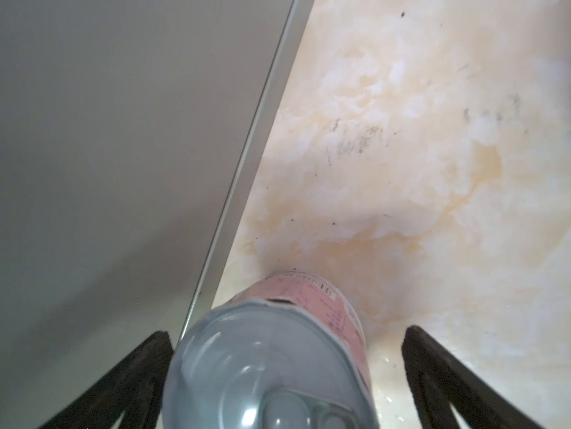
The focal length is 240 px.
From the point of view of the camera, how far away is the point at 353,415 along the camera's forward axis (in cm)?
7.5

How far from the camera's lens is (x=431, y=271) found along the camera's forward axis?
12.5 cm

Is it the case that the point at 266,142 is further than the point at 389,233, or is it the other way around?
the point at 266,142

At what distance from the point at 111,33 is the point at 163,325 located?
11.4 centimetres

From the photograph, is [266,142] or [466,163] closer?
[466,163]

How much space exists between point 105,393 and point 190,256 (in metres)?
0.06

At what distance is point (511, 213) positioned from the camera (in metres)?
0.12

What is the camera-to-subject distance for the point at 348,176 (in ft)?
0.45

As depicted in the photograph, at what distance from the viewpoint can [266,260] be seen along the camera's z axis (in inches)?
5.82

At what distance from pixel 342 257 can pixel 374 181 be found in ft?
0.14

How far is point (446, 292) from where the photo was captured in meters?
0.12

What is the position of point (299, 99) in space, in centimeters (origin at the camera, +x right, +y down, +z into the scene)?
(0.9, -6.8, 14.9)

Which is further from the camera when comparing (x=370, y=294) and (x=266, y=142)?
(x=266, y=142)

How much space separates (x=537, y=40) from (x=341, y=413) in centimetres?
18.3

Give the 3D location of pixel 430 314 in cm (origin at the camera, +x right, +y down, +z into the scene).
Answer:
(7.4, 4.7, 12.4)

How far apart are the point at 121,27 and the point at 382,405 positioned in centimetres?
17.9

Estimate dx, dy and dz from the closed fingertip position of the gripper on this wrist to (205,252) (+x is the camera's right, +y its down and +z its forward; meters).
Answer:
(-0.043, -0.027, 0.036)

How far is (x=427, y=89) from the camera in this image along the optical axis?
0.13 metres

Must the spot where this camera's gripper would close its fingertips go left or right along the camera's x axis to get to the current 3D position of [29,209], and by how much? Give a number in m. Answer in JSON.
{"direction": "left", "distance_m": 0.059}

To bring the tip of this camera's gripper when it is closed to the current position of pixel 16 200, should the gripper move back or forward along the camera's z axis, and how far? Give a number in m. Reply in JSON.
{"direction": "back", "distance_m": 0.043}

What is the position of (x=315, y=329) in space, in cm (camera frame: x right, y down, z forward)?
(1.0, 3.5, 8.0)

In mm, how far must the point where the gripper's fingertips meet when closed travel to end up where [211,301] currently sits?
73

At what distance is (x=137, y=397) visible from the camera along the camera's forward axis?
0.260 ft

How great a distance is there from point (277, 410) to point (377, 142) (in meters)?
0.12

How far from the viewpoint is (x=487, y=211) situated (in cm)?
12.0
